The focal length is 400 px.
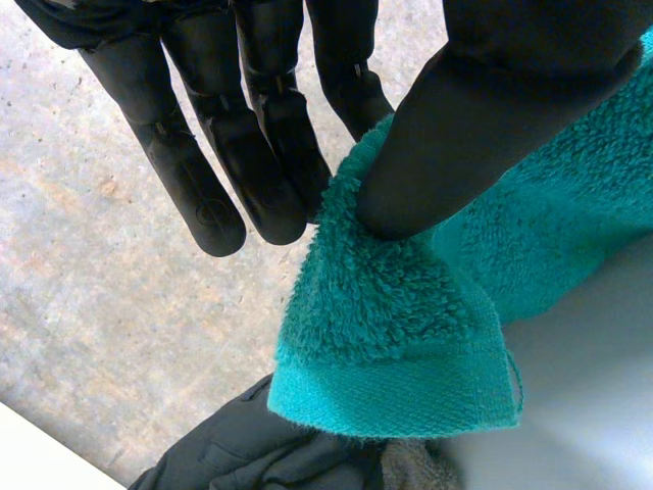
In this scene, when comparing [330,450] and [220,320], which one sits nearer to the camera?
[330,450]

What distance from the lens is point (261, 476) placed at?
0.261 metres

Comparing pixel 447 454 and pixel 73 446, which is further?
pixel 73 446

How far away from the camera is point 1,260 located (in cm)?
56.1

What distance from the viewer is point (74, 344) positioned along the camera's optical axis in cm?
58.3

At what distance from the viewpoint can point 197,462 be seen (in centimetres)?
26.5

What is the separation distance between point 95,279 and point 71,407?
19.1 cm

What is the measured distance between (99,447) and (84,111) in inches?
19.62

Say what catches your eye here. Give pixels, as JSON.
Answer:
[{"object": "green towel", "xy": [398, 338]}]

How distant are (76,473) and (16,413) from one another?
0.393ft

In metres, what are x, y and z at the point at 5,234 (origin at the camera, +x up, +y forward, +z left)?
(0.020, 0.562, 0.456)

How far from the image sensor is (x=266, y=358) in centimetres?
64.7

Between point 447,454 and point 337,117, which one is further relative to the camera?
point 337,117

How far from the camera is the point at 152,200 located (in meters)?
0.607

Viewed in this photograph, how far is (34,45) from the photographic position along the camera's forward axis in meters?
0.570

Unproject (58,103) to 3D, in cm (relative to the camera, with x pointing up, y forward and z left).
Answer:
(21.1, 57.7, 39.1)

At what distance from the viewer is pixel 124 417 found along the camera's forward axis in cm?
59.8

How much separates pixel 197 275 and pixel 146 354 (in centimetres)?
14.2
